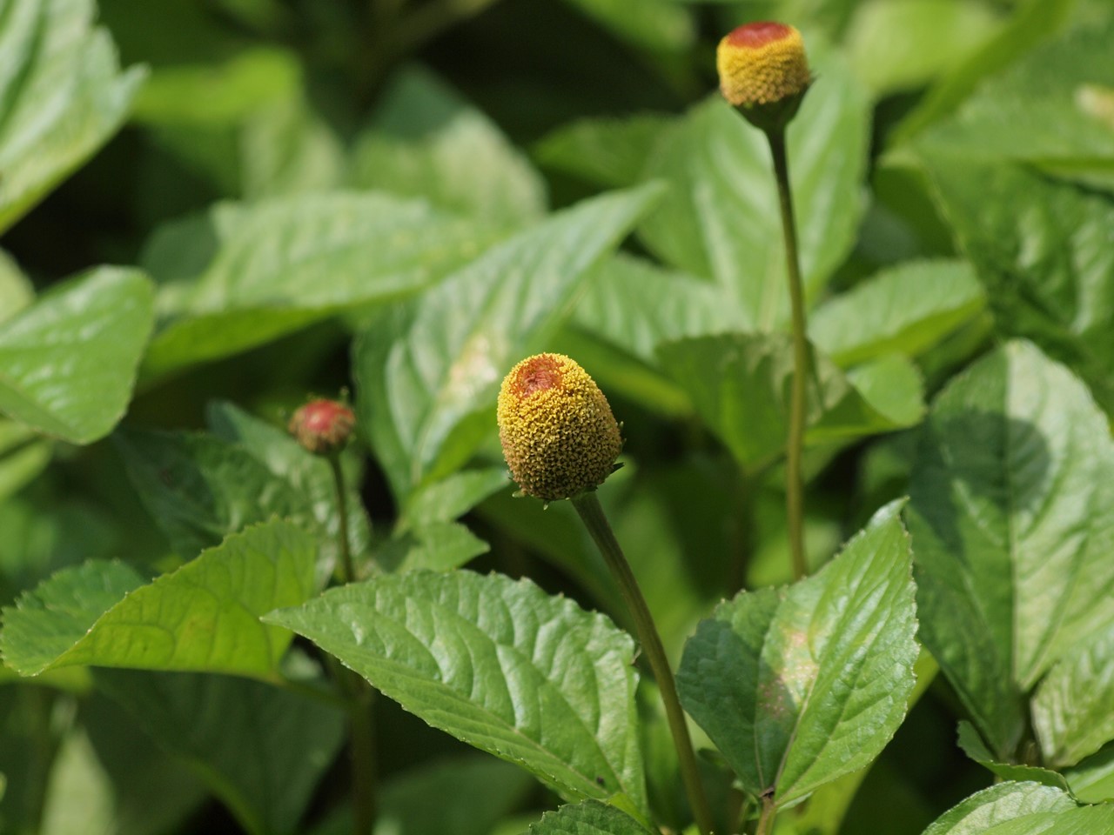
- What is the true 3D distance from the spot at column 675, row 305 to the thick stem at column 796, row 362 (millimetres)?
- ~74 millimetres
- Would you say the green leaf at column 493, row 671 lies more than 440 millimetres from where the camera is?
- no
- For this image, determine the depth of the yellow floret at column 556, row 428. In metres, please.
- ~0.24 metres
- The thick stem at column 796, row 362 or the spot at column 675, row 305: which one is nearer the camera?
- the thick stem at column 796, row 362
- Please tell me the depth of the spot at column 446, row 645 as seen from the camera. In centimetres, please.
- ~27 centimetres
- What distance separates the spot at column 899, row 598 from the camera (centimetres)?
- ~26 centimetres
